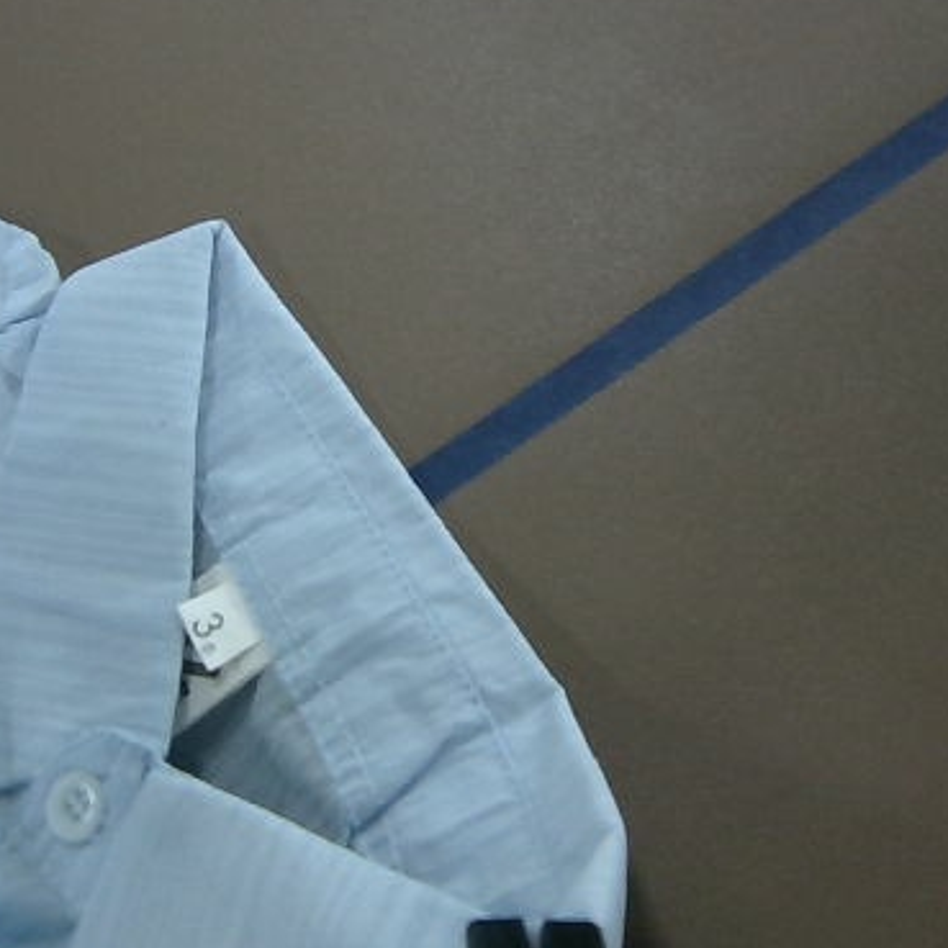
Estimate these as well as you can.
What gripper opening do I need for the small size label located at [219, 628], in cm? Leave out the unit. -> 1.2
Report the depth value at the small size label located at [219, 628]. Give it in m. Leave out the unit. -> 0.224
